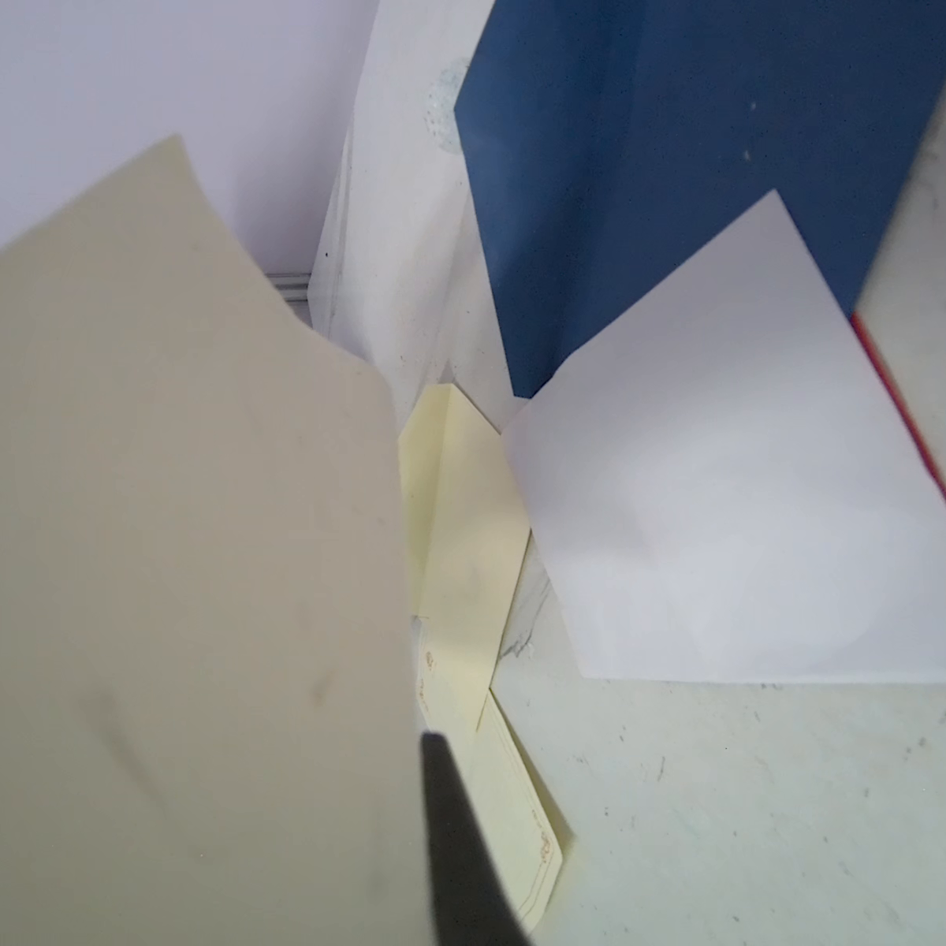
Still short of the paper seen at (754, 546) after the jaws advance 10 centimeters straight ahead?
no
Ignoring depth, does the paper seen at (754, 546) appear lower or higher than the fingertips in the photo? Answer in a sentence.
In the photo, the paper seen at (754, 546) appears higher than the fingertips.
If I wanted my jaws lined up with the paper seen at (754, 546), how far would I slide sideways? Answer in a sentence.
In the left-right direction, the paper seen at (754, 546) is displaced from the claw by 11.2 centimeters right.
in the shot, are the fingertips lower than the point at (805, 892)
No.
